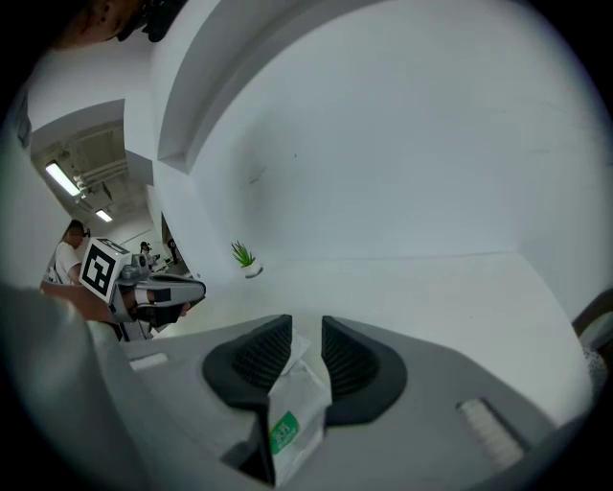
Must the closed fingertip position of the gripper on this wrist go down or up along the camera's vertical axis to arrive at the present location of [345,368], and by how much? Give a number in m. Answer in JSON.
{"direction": "down", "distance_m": 0.026}

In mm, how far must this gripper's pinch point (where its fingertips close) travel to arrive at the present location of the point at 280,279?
299

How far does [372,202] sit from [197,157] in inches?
32.63

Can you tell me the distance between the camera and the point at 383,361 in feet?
0.165

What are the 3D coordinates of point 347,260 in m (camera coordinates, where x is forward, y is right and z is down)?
(0.365, 0.103, 0.041)

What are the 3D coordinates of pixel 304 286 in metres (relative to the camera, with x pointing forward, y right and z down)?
(0.329, -0.008, 0.097)

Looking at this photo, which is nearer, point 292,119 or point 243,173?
point 292,119

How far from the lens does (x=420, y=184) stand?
0.213 meters

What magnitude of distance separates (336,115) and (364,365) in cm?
36.7

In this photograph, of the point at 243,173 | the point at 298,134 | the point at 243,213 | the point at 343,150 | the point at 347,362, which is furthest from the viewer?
the point at 243,213

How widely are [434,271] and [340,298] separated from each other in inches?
7.23

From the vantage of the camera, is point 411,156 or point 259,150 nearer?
point 411,156

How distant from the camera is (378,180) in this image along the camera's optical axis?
0.827 ft

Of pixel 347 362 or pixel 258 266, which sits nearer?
pixel 347 362

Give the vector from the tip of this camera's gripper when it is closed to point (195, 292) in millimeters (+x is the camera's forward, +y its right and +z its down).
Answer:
(80, -166, 21)

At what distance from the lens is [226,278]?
87.8 cm

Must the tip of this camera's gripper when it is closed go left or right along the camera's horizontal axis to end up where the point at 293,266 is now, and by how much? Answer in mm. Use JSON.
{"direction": "left", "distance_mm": 36}

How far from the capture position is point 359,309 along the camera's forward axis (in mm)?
217

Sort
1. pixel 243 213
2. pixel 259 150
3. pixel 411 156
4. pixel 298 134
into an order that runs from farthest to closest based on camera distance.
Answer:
1. pixel 243 213
2. pixel 259 150
3. pixel 298 134
4. pixel 411 156

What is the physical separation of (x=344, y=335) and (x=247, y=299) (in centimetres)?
33.6

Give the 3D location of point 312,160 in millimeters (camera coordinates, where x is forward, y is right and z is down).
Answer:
(303, 12, -192)

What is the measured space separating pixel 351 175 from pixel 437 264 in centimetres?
24.9

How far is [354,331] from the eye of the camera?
79 millimetres

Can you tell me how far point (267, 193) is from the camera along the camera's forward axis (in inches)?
16.52

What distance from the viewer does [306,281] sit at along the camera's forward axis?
34.3 centimetres

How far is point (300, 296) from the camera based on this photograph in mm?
299

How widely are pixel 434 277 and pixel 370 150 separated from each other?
26.1 cm
